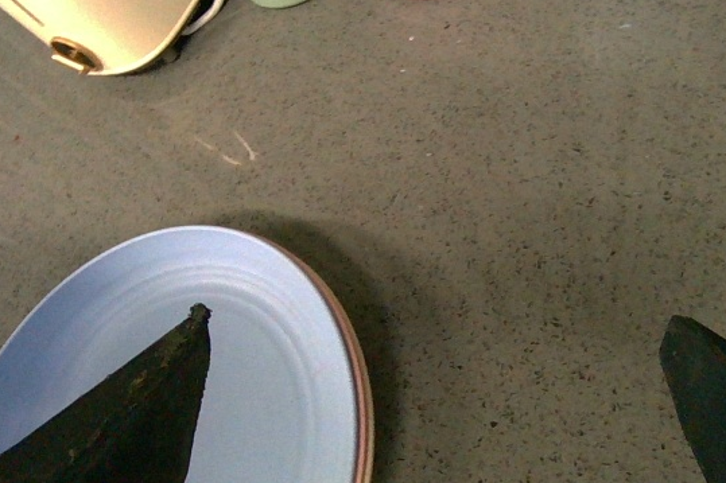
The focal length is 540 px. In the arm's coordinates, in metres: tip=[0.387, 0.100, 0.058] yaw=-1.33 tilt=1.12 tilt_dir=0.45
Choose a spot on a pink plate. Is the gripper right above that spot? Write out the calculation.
Pink plate: pixel (363, 419)
Where the gripper would land: (545, 447)
Error right in the picture ≈ -0.070 m
Error up in the picture ≈ 0.009 m
Picture right, in the arm's axes = (cos(yaw), sin(yaw)) = (cos(-1.33), sin(-1.33)) = (0.238, -0.971)
Picture up, in the arm's axes = (-sin(yaw), cos(yaw)) = (0.971, 0.238)
Move = error right × picture right + error up × picture up = -0.070 × (0.238, -0.971) + 0.009 × (0.971, 0.238) = (-0.008, 0.070) m
Goal = tip + move = (0.387, 0.100) + (-0.008, 0.070) = (0.379, 0.170) m
Length of the move = √((-0.008)² + 0.070²) = 0.070 m
Lined up (within 0.02 m)? 0.070 ≥ 0.02, so no
